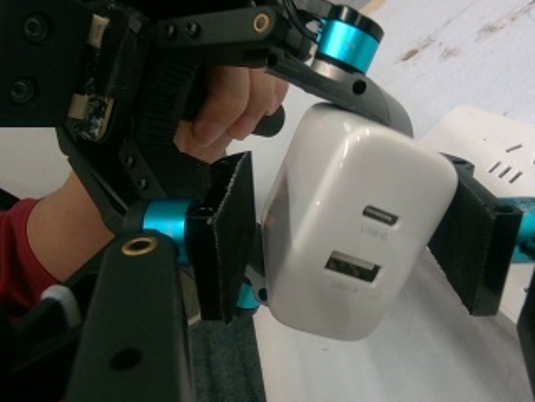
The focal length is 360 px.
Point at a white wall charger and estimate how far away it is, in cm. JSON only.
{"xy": [360, 198], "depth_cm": 9.9}
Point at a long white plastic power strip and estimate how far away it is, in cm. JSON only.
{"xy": [532, 163], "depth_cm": 17.7}
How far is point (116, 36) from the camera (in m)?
0.13
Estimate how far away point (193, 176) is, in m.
0.14
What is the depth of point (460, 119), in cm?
22.1
